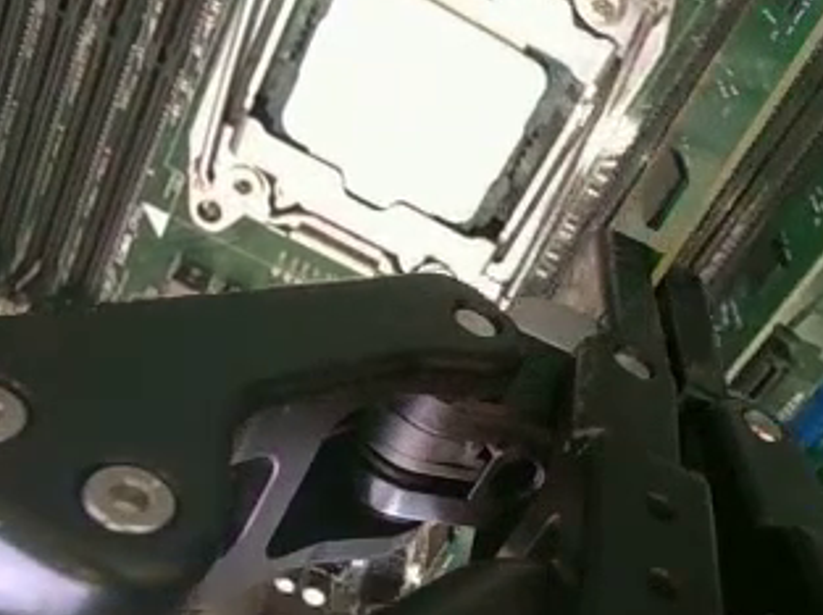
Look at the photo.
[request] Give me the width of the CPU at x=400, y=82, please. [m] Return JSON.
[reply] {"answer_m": 0.044}
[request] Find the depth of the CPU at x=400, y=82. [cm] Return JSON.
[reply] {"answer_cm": 20.3}
